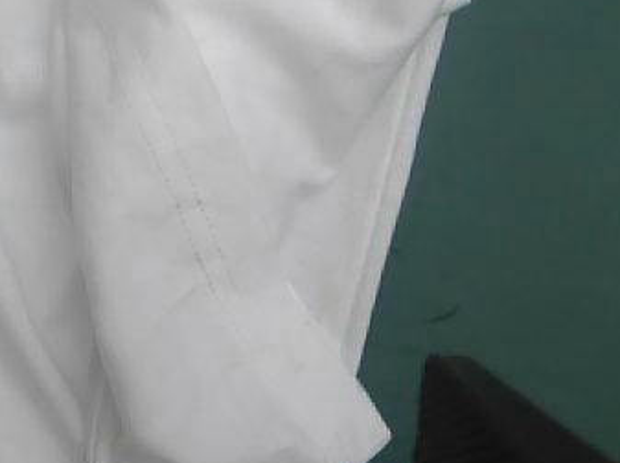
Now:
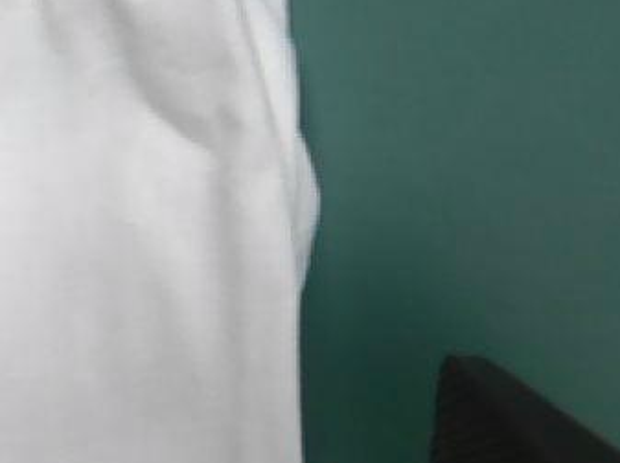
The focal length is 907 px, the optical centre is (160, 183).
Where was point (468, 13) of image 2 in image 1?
out of view
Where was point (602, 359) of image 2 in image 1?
out of view
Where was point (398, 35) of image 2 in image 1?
out of view
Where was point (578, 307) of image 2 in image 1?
out of view
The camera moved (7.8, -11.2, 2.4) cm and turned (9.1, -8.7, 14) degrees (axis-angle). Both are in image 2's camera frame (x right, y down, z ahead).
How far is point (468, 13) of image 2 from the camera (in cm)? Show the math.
In image 1: out of view, so can't triangulate
Estimated depth ≈ 23.1 cm
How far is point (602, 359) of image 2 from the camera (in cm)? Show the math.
In image 1: out of view, so can't triangulate
Estimated depth ≈ 21.5 cm
